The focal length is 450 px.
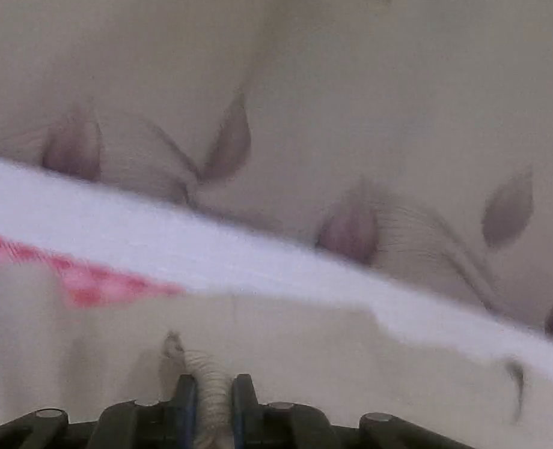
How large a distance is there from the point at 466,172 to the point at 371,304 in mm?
142

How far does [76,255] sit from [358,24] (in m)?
0.25

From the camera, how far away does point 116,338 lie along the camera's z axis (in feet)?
0.68

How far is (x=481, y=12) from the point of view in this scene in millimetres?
299

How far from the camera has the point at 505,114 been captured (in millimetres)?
339

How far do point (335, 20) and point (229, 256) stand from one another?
0.19 m

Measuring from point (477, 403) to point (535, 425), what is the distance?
0.198ft

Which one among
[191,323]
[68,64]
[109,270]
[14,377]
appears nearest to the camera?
[14,377]

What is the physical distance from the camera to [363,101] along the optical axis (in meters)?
0.33

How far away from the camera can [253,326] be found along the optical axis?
258mm

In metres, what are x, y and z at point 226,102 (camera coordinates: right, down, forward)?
(-0.036, -0.093, 0.332)

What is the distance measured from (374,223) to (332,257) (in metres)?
0.05

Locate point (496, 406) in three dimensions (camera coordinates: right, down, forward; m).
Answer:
(0.163, 0.124, 0.277)

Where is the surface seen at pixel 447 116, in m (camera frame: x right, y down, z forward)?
(0.141, -0.090, 0.343)

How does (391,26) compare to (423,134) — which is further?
(423,134)

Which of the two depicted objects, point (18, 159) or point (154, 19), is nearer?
point (154, 19)

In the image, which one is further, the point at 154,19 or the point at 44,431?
the point at 154,19

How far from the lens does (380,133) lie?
347 millimetres

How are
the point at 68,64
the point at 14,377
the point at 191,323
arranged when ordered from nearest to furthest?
the point at 14,377
the point at 191,323
the point at 68,64

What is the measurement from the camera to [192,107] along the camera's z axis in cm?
34.1

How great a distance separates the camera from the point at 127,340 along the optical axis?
21.1cm

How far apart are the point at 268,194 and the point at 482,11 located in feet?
0.77

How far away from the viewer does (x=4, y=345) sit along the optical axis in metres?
0.17
